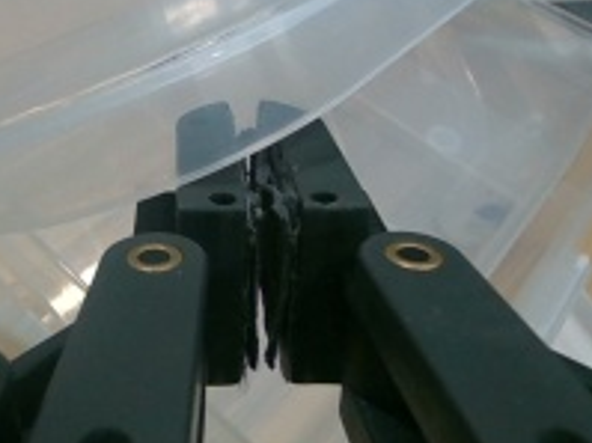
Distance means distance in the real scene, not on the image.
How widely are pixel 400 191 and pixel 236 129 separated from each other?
0.955 ft

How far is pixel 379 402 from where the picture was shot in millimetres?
79

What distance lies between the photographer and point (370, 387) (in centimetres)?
8.0

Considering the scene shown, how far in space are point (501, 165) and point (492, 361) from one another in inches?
14.28

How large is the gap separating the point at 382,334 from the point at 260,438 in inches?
8.98

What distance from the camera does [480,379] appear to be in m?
0.06

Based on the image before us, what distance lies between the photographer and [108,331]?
0.06 meters

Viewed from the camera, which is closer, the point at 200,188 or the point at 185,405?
the point at 185,405

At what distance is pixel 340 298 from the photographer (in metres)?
0.09

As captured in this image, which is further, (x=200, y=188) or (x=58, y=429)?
(x=200, y=188)

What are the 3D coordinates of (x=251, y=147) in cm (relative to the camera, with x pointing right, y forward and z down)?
(-0.7, 9.6, -1.1)

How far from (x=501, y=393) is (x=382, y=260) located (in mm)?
23

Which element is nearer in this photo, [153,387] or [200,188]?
[153,387]

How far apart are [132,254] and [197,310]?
0.54 inches

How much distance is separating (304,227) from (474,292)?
0.071 ft

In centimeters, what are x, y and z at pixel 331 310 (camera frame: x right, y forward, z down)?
(0.4, 8.8, 1.2)

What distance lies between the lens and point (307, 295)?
8.7 cm

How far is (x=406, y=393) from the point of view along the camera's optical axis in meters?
0.07

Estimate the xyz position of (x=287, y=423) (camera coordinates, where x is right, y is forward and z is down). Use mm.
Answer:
(-5, 291, 87)

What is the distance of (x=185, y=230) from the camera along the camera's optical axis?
8.4cm

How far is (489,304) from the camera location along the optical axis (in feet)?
0.23
